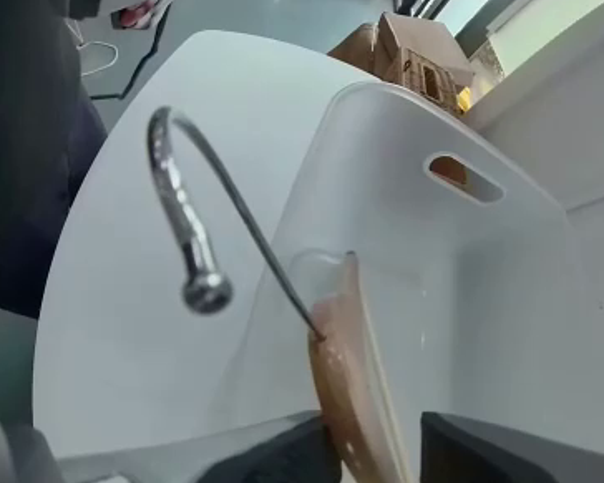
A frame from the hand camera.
Where in the image can you see the metal hook? -> (x=180, y=196)
Please give distance of the surface at (x=261, y=334) from the surface at (x=208, y=97). Roughly is fine. -> Looks like 39 centimeters.
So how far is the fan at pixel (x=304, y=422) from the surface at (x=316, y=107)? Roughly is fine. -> I can't find the fan in this picture.
